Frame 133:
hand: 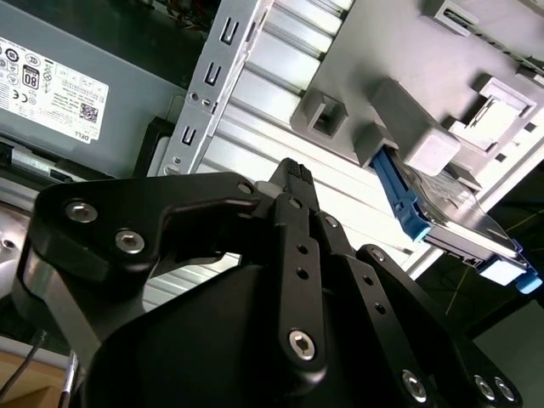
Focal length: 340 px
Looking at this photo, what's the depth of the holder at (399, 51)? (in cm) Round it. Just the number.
31

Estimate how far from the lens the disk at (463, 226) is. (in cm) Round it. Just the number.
25

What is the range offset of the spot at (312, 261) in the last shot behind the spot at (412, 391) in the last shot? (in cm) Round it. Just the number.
3

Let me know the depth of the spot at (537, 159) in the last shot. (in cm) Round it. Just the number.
37

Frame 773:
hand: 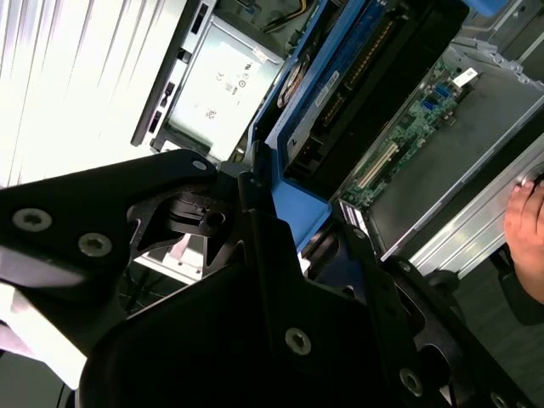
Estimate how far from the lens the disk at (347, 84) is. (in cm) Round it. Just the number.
12

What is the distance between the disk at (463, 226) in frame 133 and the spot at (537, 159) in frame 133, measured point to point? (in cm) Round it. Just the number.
21

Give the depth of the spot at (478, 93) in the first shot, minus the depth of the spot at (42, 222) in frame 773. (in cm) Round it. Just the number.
26

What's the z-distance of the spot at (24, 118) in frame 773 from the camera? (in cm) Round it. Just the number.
53

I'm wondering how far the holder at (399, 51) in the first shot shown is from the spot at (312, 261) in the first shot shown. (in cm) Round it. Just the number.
29

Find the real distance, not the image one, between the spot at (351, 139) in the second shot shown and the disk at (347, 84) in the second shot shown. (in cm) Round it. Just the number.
2

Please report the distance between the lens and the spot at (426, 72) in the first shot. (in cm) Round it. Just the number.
32

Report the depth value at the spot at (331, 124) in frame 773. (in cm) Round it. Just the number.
13

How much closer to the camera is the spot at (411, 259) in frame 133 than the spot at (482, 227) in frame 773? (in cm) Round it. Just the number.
14

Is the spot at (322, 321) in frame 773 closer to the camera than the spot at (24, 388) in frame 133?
Yep

